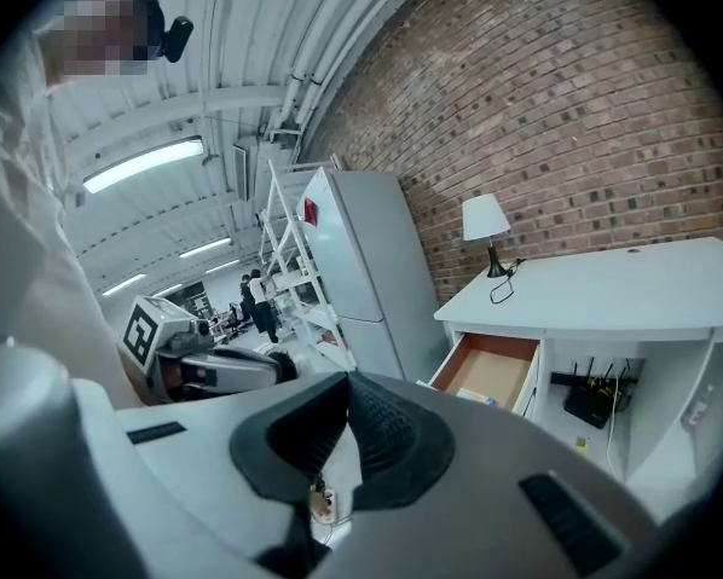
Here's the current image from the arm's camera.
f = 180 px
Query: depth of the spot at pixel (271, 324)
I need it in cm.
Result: Somewhere near 318.6 centimeters.
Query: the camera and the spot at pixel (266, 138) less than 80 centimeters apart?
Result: No.
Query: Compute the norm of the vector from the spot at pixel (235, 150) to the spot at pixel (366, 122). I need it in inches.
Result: Around 60.1 inches, point to point.
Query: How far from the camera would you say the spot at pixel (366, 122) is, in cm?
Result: The depth is 113.3 centimeters.
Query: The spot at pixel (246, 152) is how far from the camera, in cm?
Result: Around 154.3 centimeters.
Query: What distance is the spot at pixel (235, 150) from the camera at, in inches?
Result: Roughly 57.9 inches from the viewpoint.
